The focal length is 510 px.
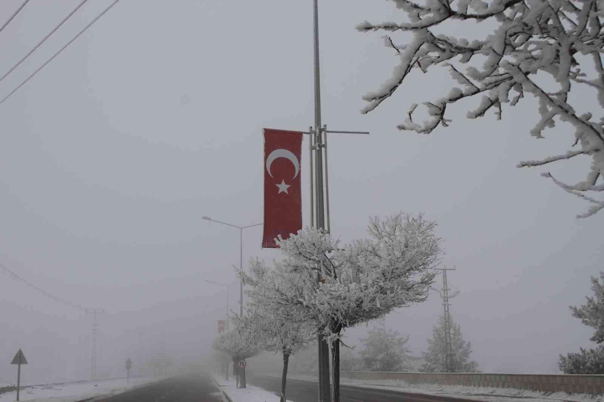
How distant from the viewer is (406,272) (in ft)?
32.0

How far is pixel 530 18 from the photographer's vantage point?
2.45 m

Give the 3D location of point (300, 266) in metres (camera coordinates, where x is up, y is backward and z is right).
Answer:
(-1.31, -10.23, -0.03)

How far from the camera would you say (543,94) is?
251 centimetres

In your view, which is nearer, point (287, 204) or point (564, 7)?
point (564, 7)

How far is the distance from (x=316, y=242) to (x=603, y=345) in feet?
92.4

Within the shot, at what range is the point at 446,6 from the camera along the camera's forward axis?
2.52 meters

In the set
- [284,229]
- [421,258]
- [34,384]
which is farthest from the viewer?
[34,384]

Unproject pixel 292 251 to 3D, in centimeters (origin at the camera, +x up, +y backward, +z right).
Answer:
(-98, -984, -18)

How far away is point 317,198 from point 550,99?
363 inches

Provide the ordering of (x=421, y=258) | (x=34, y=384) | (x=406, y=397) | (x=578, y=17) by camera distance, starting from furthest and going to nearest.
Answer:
(x=34, y=384)
(x=406, y=397)
(x=421, y=258)
(x=578, y=17)

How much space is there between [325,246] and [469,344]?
6245 cm

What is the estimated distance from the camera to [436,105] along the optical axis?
307 cm

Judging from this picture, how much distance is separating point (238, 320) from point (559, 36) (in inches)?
583

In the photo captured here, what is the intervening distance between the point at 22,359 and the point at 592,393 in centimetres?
2715

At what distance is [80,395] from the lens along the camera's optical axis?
109 ft

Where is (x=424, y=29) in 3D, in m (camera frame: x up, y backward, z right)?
(0.89, -2.65, 0.64)

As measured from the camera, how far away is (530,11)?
242 centimetres

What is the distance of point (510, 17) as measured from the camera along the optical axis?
260 cm

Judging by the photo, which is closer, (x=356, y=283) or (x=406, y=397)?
(x=356, y=283)

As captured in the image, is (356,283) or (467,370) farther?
(467,370)

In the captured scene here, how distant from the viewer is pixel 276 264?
10.4m

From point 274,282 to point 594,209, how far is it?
26.2 ft
